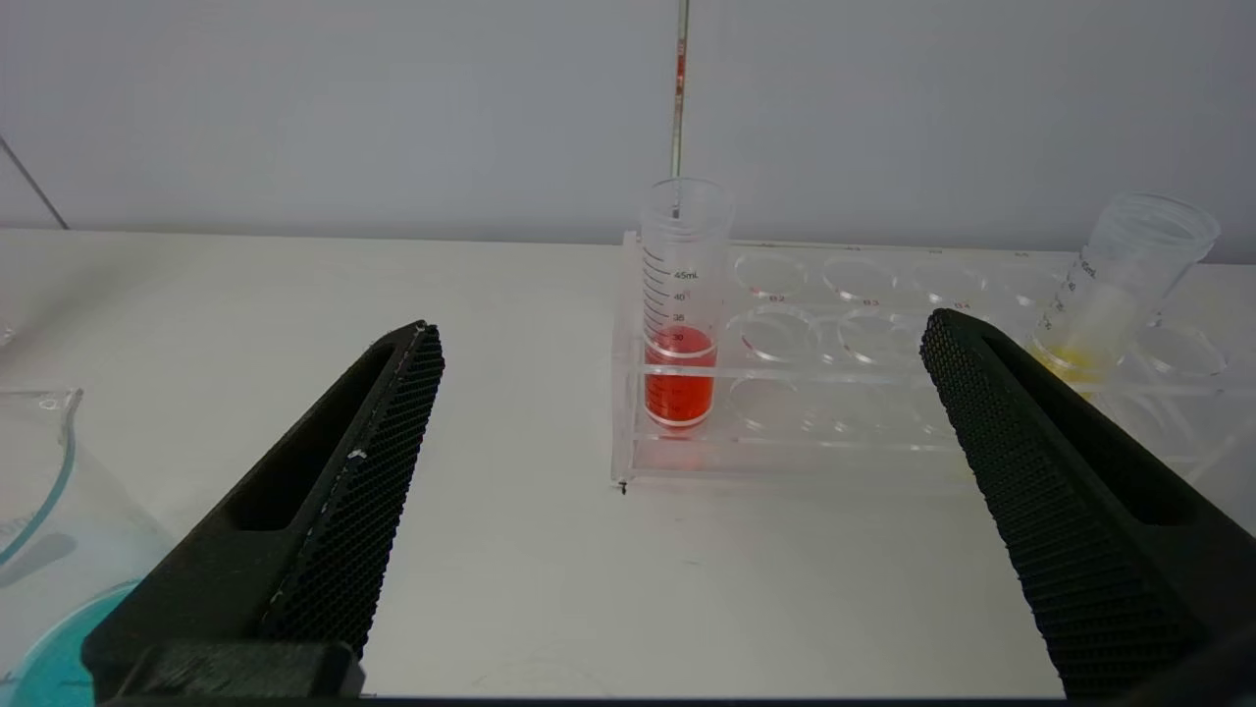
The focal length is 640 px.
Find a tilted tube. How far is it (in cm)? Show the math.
Location: (1110, 296)
Edges: (1080, 251), (1154, 312)
Size in the image = √((1154 − 1080)² + (312 − 251)²) = 96 px
True size ≈ 3.1 cm
Depth = focal length × true size / size in the image = 640 × 3.1 / 96 = 20.7 cm
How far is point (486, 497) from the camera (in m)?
0.267
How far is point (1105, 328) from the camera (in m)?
0.222
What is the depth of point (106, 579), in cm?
17.3
